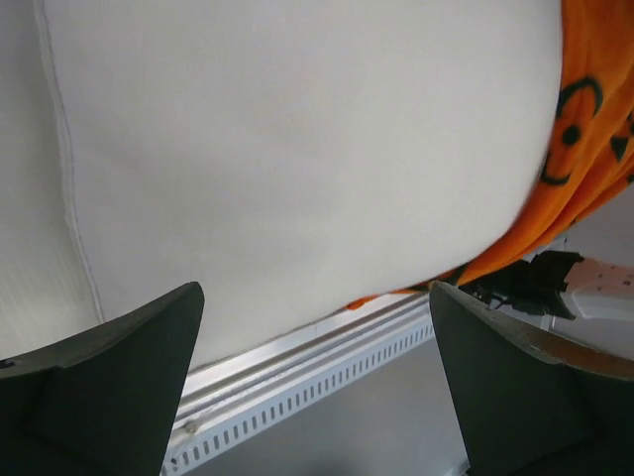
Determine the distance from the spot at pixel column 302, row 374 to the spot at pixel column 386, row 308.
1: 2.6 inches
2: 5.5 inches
2

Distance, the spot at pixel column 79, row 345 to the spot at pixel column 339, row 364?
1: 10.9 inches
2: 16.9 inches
2

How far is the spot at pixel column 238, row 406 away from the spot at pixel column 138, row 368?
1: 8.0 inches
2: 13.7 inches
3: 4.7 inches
2

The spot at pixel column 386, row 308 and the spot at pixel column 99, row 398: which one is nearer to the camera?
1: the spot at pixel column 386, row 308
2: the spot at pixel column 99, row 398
2

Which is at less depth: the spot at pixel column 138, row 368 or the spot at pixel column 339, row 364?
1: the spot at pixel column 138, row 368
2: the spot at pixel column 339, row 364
1

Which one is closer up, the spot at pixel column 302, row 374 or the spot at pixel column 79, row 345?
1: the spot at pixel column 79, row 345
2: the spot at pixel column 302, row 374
1

